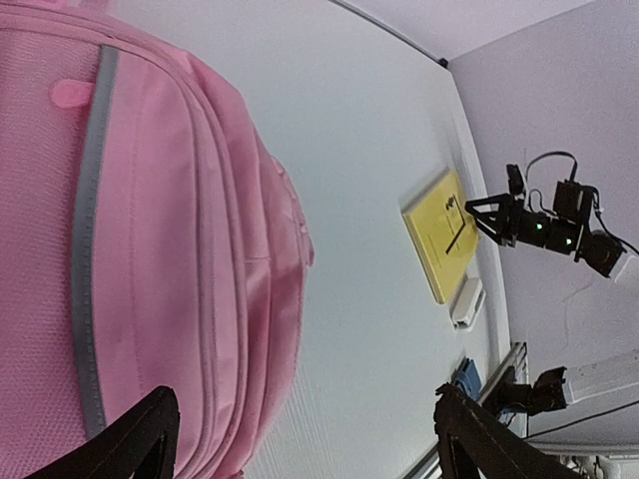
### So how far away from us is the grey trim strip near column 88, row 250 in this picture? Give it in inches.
~5.1 in

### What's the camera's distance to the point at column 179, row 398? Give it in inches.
~5.6 in

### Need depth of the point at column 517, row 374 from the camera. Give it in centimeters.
~65.3 cm

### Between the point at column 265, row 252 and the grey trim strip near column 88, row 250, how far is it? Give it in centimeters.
~10.5 cm

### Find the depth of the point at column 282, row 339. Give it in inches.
~8.1 in

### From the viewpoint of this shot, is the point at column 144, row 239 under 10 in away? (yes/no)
Yes

